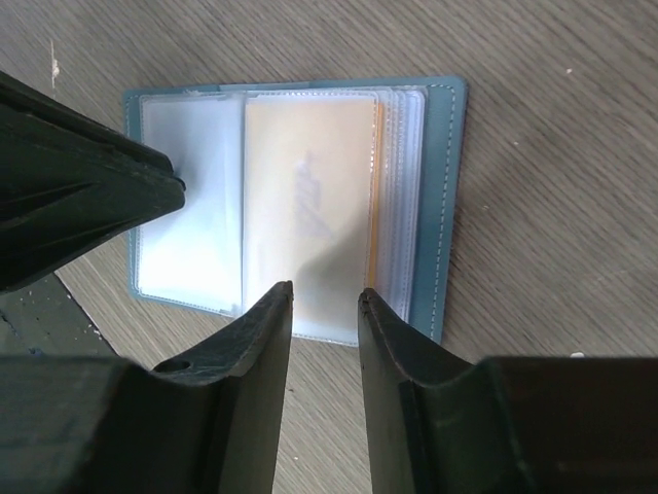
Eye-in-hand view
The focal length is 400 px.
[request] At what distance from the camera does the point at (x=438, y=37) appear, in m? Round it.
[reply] It's 0.14 metres away.
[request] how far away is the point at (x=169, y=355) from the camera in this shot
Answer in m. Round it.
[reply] Roughly 0.22 metres.
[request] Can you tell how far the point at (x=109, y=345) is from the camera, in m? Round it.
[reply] Close to 0.24 metres.
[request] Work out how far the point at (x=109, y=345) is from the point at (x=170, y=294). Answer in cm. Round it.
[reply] 8 centimetres or so.
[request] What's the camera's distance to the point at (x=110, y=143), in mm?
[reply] Estimated at 153 millimetres.
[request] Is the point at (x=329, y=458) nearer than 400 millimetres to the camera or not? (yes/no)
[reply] Yes
